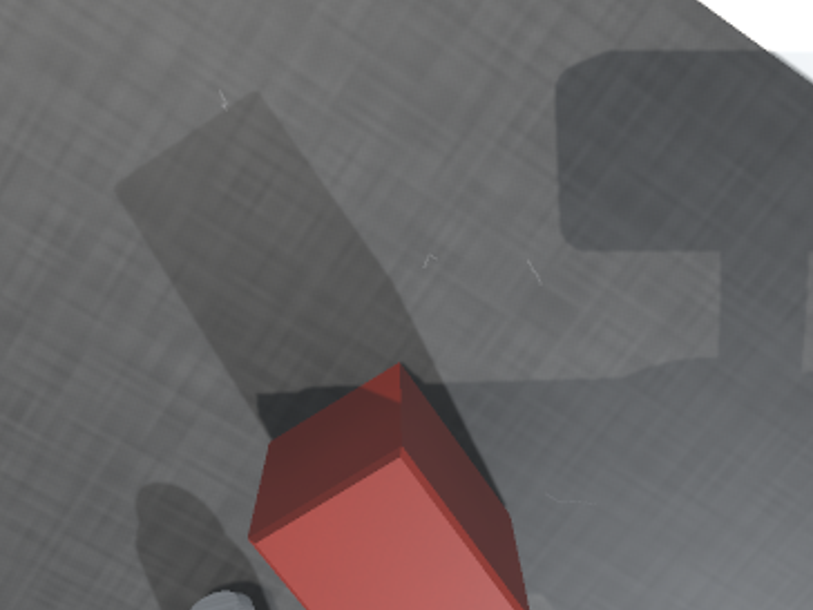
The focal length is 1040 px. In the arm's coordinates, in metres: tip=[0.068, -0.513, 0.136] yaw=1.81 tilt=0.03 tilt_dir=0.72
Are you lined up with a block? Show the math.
Block: at (389, 535)
Spot straight below the gripper: (406, 270)
Offset right in the picture: about -0.005 m
Offset up in the picture: about -0.037 m
Picture right, in the arm's axes = (cos(yaw), sin(yaw)) = (cos(1.81), sin(1.81)) = (-0.237, 0.972)
Picture up, in the arm's axes = (-sin(yaw), cos(yaw)) = (-0.972, -0.237)
Move = offset right * picture right + offset up * picture up = -0.005 * (-0.237, 0.972) + (-0.037) * (-0.972, -0.237) = (0.037, 0.004) m
Target = tip + move = (0.068, -0.513) + (0.037, 0.004) = (0.105, -0.509) m
Length of the move = sqrt(0.037^2 + 0.004^2) = 0.037 m
Lined up (within 0.02 m)? 0.037 >= 0.02, so no
